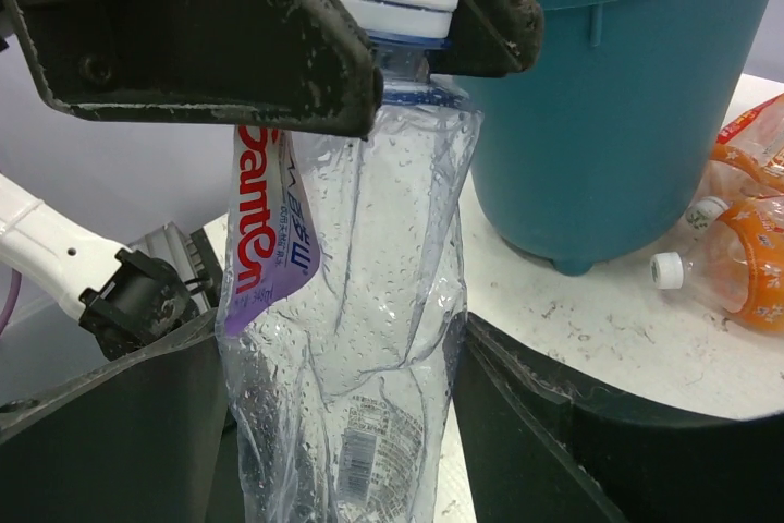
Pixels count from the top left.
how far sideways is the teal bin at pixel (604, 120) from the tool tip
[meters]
right: 0.180 meters
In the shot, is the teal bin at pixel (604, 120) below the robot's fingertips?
no
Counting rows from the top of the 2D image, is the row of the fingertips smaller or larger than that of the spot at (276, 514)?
smaller
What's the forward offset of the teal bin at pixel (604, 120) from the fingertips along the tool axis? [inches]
7.9 inches
